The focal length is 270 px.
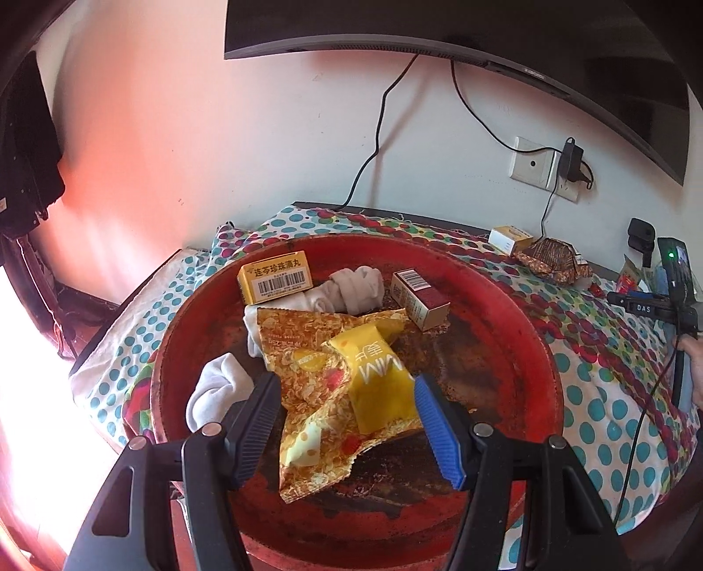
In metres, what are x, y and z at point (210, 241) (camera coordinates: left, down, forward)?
(0.348, -0.158, 0.613)

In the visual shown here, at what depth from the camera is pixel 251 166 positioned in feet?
1.566

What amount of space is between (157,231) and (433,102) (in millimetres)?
756

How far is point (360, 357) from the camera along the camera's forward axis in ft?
0.448

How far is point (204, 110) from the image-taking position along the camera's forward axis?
1.314ft

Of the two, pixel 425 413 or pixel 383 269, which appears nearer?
pixel 425 413

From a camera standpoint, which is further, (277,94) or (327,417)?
(277,94)

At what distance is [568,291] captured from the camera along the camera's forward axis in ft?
1.055

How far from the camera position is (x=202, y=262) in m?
0.560

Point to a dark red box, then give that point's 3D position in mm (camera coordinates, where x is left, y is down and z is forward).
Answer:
(420, 298), at (-67, -4, 241)

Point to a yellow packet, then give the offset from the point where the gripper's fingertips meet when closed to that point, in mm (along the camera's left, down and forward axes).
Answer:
[378,386], offset (-16, 7, 1)

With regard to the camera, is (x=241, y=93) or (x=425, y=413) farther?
(x=241, y=93)

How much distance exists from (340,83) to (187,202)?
17.76 inches

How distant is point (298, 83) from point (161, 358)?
47.9cm

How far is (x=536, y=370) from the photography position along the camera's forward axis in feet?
0.612

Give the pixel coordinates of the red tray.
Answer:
(519, 316)

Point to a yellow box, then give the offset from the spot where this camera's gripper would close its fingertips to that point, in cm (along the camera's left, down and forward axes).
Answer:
(275, 276), offset (5.2, -5.4, 6.2)

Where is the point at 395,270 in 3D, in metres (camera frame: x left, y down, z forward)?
(-0.057, -0.040, 0.319)

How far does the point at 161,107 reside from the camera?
15.34 inches

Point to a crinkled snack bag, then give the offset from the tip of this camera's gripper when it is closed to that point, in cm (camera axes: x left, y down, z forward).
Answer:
(317, 395), offset (1.8, 2.1, 2.6)

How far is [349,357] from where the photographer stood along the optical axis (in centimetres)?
14.7

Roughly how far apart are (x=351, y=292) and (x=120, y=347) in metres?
0.445
